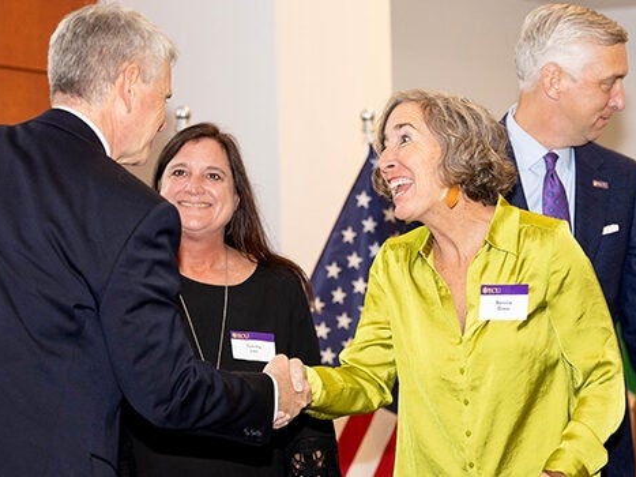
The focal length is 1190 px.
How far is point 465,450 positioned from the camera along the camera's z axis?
2979 mm

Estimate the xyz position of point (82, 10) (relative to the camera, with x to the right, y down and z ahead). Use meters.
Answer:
(-0.54, -0.53, 2.75)

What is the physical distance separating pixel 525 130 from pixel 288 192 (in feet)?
5.55

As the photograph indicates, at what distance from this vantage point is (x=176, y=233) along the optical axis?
2.53 metres

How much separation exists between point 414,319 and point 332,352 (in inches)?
77.6

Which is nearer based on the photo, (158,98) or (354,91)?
(158,98)

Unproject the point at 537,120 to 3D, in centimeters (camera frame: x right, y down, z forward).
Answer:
(66, -35, 361)

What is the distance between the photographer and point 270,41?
512cm

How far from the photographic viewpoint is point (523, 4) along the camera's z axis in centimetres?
911

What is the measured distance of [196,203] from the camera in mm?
3795

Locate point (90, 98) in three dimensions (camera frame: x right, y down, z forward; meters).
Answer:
(-0.50, -0.31, 2.63)

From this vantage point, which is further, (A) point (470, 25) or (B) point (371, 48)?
(A) point (470, 25)

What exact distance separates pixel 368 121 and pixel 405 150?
2256mm

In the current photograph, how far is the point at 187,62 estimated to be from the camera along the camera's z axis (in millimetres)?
5309

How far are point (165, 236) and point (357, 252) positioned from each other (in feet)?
9.09

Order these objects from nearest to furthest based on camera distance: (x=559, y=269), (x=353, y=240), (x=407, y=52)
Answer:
(x=559, y=269) → (x=353, y=240) → (x=407, y=52)

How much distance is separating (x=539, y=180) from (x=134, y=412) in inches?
54.6

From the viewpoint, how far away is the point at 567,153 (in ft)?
12.0

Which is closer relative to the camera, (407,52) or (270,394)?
(270,394)

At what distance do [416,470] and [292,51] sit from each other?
101 inches

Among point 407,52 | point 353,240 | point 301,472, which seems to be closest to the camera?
point 301,472

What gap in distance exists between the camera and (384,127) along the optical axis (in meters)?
3.29

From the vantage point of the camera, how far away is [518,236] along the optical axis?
3.03 metres
